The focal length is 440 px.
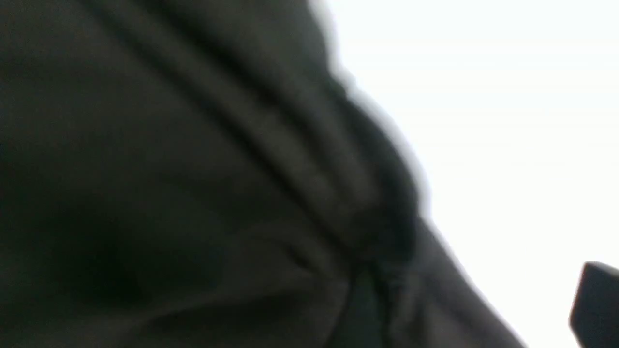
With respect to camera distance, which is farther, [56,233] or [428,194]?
[428,194]

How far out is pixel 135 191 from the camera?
0.184 metres

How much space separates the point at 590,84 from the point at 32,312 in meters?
0.309

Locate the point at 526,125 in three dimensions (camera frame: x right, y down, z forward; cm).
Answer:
(12.5, -3.1, 25.1)

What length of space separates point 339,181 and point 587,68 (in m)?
0.174

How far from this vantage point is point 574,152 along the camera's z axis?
10.33 inches

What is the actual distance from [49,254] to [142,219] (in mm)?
37

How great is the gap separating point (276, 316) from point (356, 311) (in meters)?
0.117

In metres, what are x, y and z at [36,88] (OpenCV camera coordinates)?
(-0.103, -0.035, 0.167)

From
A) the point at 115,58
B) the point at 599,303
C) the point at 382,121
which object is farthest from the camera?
the point at 382,121

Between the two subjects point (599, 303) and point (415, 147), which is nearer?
point (599, 303)

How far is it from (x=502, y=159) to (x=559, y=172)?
41 millimetres

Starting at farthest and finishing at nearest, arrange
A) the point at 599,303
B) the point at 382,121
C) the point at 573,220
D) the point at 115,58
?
the point at 573,220 → the point at 382,121 → the point at 115,58 → the point at 599,303

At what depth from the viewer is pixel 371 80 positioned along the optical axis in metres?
0.219

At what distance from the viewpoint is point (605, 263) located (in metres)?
0.277

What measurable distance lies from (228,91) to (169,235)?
0.217ft

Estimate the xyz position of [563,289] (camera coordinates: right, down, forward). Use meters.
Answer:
(0.157, 0.067, 0.270)

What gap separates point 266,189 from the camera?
196mm

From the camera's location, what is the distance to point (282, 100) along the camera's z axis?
18.9cm

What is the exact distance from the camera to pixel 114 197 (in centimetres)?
18.1

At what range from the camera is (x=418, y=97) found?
0.229 metres

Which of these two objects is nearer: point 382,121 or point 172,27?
point 172,27

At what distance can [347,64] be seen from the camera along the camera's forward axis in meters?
0.213
